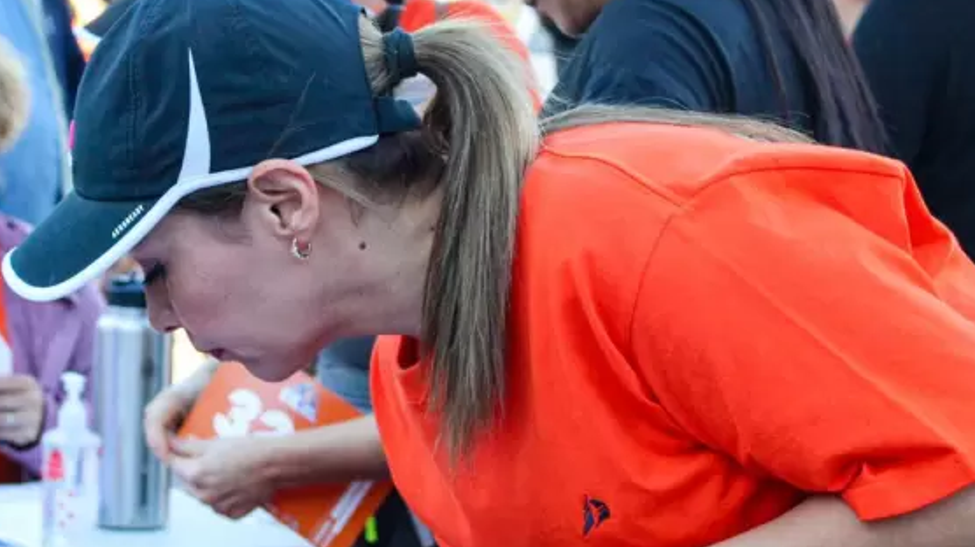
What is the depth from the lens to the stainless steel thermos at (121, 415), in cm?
243.4
